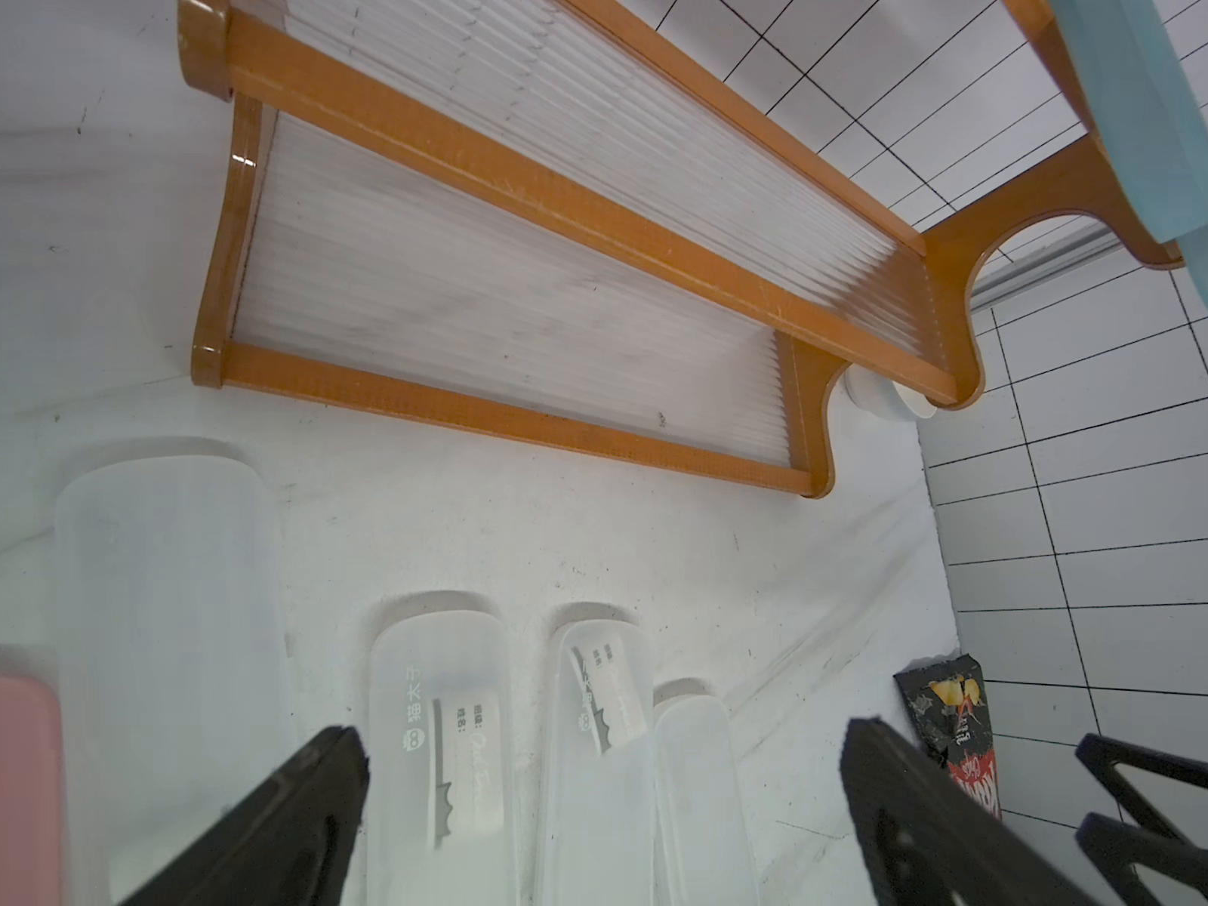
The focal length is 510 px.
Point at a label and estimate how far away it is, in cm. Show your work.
Position in the image: (611, 715)
Edges: (582, 700), (634, 683)
Apparent size = √((634 − 582)² + (700 − 683)²) = 55 px
True size ≈ 3.8 cm
Depth = focal length × true size / apparent size = 510 × 3.8 / 55 = 35.2 cm
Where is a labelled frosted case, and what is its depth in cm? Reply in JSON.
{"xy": [596, 809], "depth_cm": 32.0}
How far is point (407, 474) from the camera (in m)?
0.304
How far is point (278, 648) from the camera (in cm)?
24.8
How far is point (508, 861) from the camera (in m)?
0.283
